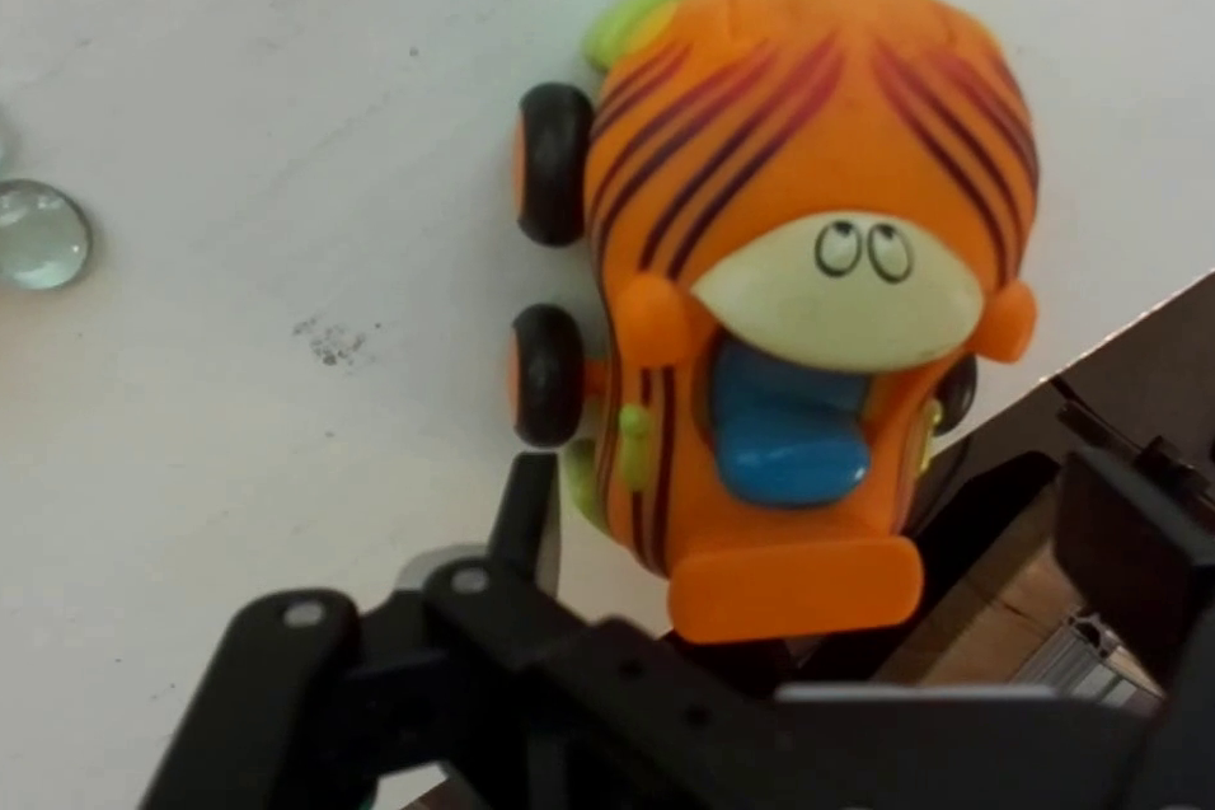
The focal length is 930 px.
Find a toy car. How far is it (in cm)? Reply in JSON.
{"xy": [788, 178], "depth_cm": 14.2}
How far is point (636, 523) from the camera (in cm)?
16.8
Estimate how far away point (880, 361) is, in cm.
14.5
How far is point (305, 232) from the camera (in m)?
0.183
